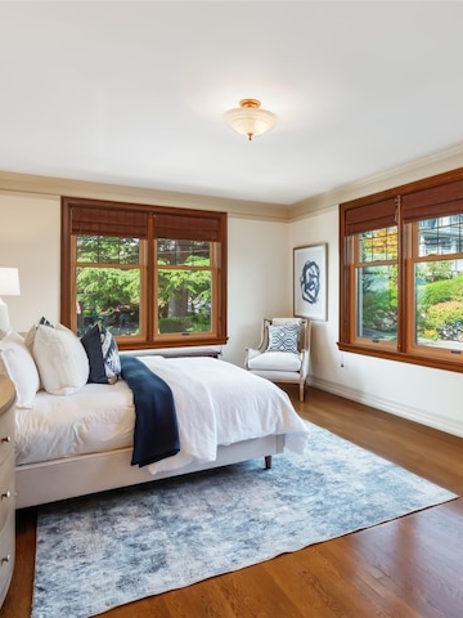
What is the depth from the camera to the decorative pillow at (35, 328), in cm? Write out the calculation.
Edges: (25, 344), (49, 320)
Actual span parallel to the image plane ≈ 22.3 cm
Span in pixels = √((49 − 25)² + (344 − 320)²) = 34 px
Focal length ≈ 430 px
Distance from the camera = focal length × actual span / span in pixels = 430 × 22.3 / 34 = 282.0 cm
